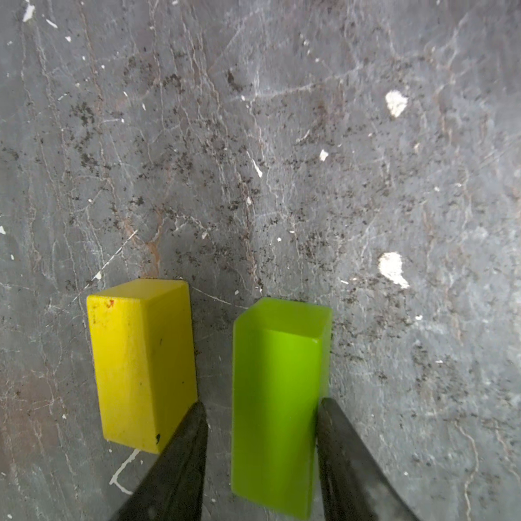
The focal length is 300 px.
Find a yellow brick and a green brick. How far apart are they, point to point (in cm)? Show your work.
Yellow brick: at (140, 313), depth: about 10.8 cm
Green brick: at (281, 332), depth: about 8.7 cm
Offset in the image plane: about 5.0 cm
Depth offset = 10.8 - 8.7 = 2.1 cm
Total distance = sqrt(offset in the image plane^2 + depth offset^2) = sqrt(5.0^2 + 2.1^2) = 5.4 cm
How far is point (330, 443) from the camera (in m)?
0.08
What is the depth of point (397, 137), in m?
0.10
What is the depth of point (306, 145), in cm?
10.8
